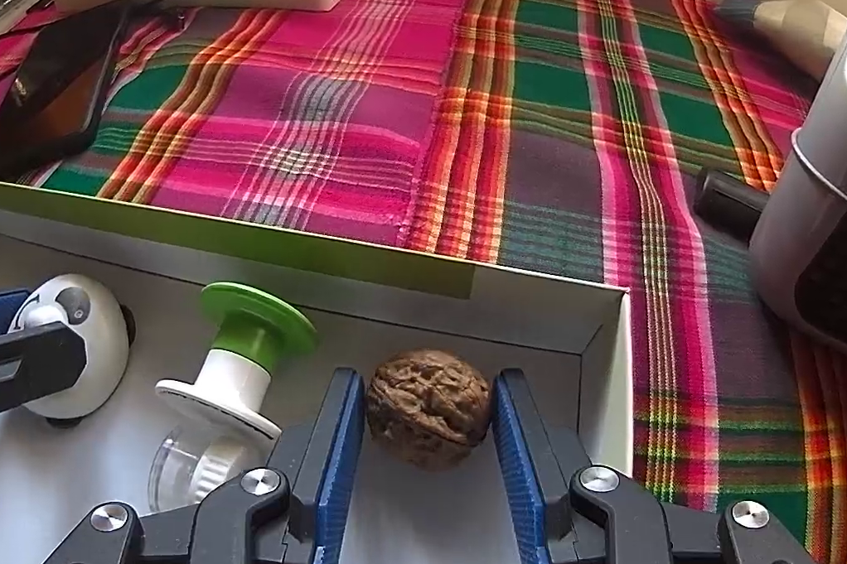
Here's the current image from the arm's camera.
> Nudge the walnut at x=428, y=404 a little rightward in the picture: are the white round gadget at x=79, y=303 and the walnut then further apart or closer together?
further apart
> Seen by the camera, which item is not farther right, the white round gadget or the walnut?
the white round gadget
